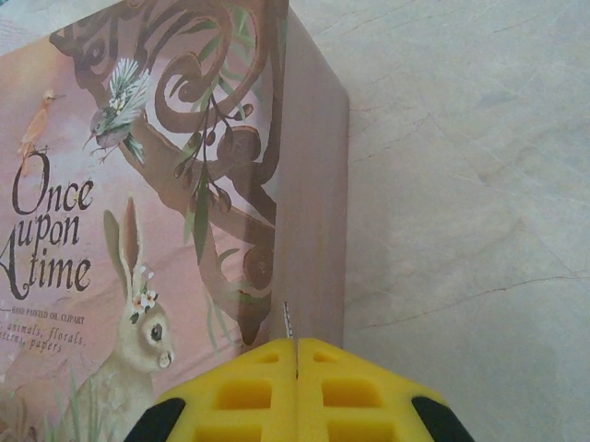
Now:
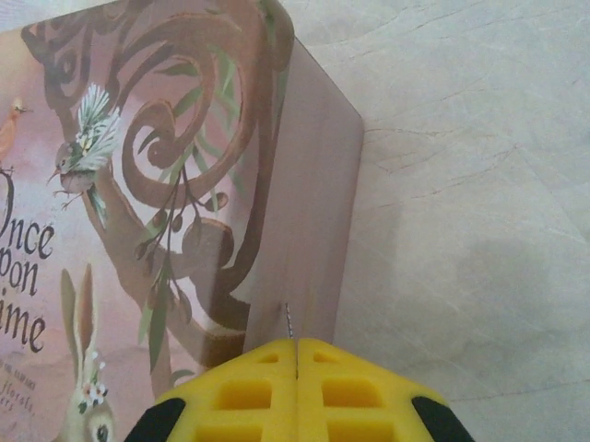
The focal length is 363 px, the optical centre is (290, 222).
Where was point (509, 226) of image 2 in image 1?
[426, 177]
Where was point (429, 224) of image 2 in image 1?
[365, 181]
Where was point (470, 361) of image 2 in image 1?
[400, 289]
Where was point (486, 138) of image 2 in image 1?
[407, 110]
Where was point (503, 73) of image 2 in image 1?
[418, 59]
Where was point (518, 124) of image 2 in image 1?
[430, 97]
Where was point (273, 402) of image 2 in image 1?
on the gripper
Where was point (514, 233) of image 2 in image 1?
[430, 182]
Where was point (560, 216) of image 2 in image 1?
[463, 165]
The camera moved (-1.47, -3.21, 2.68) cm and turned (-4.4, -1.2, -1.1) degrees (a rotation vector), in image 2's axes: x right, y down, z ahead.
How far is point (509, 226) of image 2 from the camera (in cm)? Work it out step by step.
Same point in image 1: (426, 177)
Lens distortion: small
Without the rotation = (426, 177) rotated by (4.4, 1.2, 1.1) degrees = (438, 151)
Shift in y = 151 − 226 = -75 px
Pixels from centre = 151 − 222 = -71 px
Depth = (focal length × move down − pixels from centre × move ahead) ÷ shift = (363 × (-3.21) − (-71) × 2.68) ÷ (-75) = (-1165.23 − (-190.28)) ÷ (-75) = -974.95 ÷ (-75) = 13.0 cm
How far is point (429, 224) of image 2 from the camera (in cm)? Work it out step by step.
Same point in image 1: (365, 181)
Lens distortion: small
Without the rotation = (365, 181) rotated by (4.4, 1.2, 1.1) degrees = (375, 154)
Shift in y = 154 − 224 = -70 px
Pixels from centre = 154 − 222 = -68 px
Depth = (focal length × move down − pixels from centre × move ahead) ÷ shift = (363 × (-3.21) − (-68) × 2.68) ÷ (-70) = (-1165.23 − (-182.24)) ÷ (-70) = -982.99 ÷ (-70) = 14.0 cm
